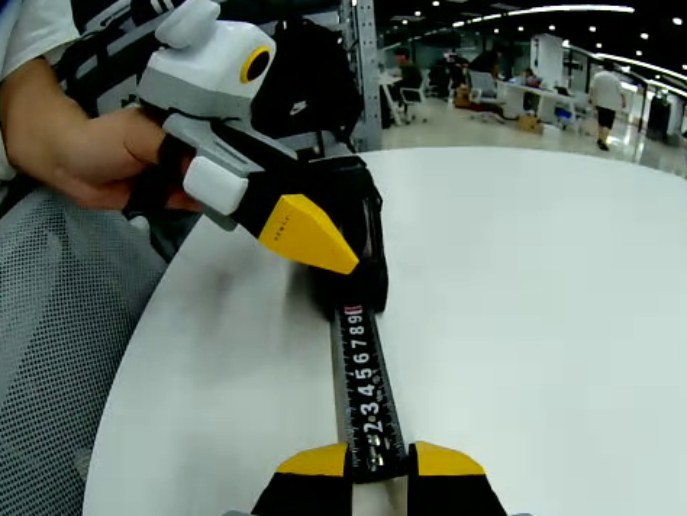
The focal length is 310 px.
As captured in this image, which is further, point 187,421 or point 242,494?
point 187,421

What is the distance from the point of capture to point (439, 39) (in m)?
4.554

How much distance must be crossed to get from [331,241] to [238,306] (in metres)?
0.122

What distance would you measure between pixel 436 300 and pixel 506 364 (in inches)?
2.72

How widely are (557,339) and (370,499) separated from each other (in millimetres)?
148

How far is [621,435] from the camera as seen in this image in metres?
0.091

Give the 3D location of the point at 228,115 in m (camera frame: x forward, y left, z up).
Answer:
(0.171, 0.075, 0.091)

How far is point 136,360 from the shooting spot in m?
0.193

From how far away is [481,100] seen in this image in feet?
13.729

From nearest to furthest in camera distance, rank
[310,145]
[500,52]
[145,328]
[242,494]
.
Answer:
1. [242,494]
2. [145,328]
3. [310,145]
4. [500,52]

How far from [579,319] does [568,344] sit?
1.11 inches

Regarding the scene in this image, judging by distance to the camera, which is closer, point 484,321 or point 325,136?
point 484,321

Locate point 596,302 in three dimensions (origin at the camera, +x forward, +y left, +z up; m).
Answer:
(0.173, -0.190, -0.029)

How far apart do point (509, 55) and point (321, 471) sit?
21.157 feet

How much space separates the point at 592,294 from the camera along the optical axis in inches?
7.09

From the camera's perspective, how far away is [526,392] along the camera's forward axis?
13.3 cm

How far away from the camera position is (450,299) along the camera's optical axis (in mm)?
205

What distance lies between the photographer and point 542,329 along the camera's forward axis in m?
0.166

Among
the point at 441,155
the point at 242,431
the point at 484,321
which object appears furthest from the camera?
the point at 441,155

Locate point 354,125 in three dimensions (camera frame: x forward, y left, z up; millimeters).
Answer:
(1047, -28, 484)

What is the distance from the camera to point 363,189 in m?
0.195

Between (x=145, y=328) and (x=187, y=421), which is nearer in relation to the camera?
(x=187, y=421)

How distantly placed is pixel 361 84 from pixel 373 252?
96.6 cm
